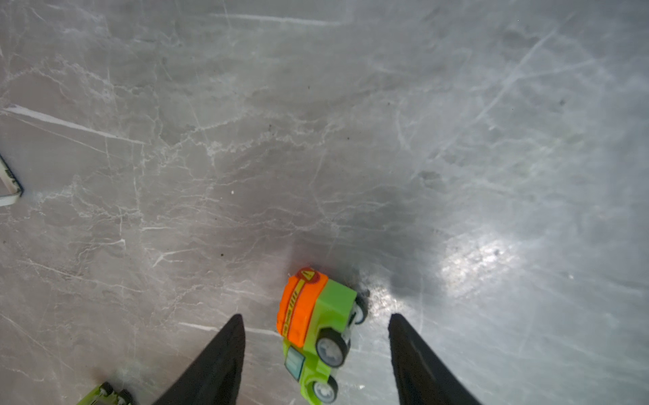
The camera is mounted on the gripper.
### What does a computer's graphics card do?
It processes and produces the images that are shown on the screen.

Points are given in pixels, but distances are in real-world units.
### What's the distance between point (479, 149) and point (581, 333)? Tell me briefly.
As the crow flies, point (479, 149) to point (581, 333) is 8.0 cm.

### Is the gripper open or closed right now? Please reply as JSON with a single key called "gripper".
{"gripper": "open"}

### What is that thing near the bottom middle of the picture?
It is a toy truck.

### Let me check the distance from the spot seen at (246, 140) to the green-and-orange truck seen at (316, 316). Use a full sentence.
The real-world distance between the spot seen at (246, 140) and the green-and-orange truck seen at (316, 316) is approximately 8.5 cm.

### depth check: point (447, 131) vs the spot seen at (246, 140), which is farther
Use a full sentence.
Between point (447, 131) and the spot seen at (246, 140), the greater distance from the camera belongs to the spot seen at (246, 140).

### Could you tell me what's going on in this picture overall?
A camera looks down on a shiny grey surface with pale, marble-like veins. An orange and green toy truck sits near the bottom centre between two dark gripper fingers. Part of a green object shows in the bottom left corner, and a small piece of something else pokes in at the left edge.

